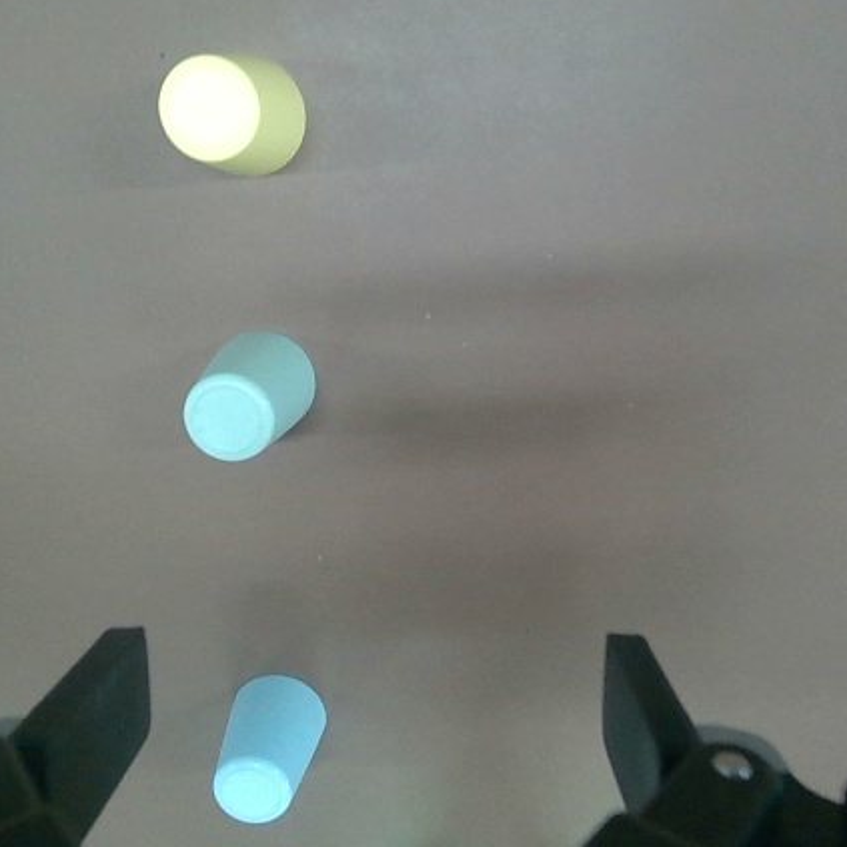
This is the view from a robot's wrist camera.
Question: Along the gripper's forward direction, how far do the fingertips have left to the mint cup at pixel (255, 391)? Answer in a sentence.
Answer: Along where the gripper points, the separation between its tips and the mint cup at pixel (255, 391) is 31cm.

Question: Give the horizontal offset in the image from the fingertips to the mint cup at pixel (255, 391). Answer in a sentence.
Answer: To line the gripper up with the mint cup at pixel (255, 391), it needs to move 9cm left.

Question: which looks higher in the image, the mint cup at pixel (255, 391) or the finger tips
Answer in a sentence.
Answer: The mint cup at pixel (255, 391) is higher in the image.

